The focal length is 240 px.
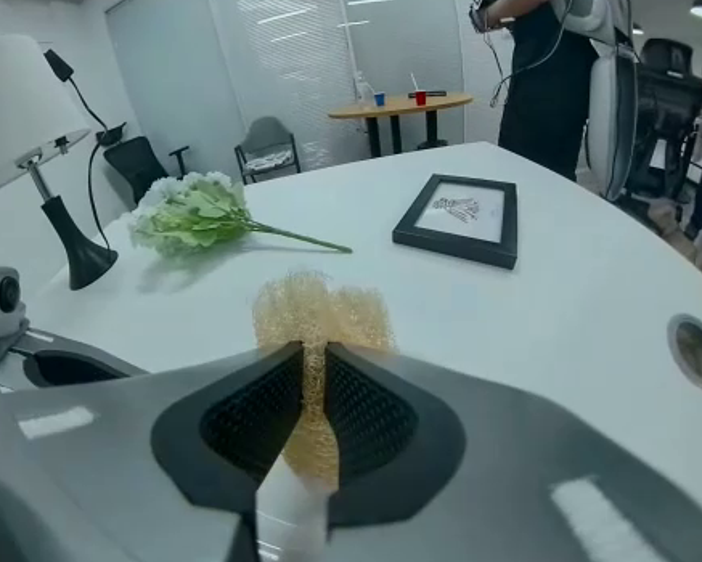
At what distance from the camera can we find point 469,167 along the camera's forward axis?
0.344 m

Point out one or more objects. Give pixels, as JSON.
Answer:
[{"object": "tan mesh scrubber", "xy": [320, 318]}]

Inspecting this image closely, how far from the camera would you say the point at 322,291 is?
0.414ft

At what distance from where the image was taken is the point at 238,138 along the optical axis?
1.822 m

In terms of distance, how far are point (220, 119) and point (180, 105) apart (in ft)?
1.446

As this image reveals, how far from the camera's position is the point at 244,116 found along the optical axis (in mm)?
1701

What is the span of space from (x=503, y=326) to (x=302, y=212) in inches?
10.07

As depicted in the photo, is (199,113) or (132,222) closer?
(132,222)

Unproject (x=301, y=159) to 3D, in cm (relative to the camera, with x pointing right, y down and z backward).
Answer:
(-45.2, -112.0, -203.3)

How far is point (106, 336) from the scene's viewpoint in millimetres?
178

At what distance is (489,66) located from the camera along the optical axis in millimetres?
1648

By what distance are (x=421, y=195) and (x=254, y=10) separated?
2380 mm

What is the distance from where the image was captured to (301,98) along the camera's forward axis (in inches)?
66.36

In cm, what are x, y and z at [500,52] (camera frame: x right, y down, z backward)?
(156.6, -208.7, -154.9)

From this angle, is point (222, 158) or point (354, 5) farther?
point (222, 158)

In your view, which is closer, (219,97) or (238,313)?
(238,313)

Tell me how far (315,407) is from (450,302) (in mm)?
118

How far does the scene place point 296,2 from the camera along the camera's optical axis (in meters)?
1.132
